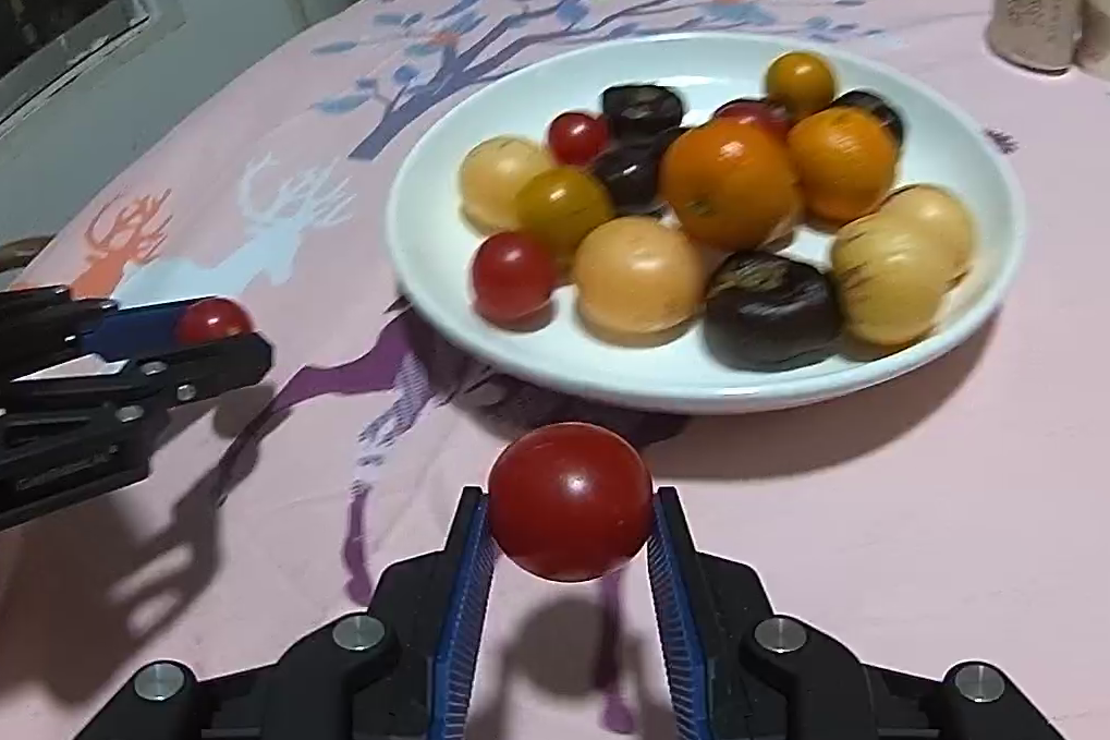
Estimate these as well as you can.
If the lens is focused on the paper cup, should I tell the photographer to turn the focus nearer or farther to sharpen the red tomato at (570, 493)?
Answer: nearer
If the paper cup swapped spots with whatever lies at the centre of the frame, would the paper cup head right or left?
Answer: left
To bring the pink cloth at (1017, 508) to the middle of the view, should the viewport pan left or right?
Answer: right
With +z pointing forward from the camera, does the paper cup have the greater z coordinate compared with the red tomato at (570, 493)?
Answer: yes
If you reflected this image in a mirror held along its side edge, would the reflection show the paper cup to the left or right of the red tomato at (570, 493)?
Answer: left
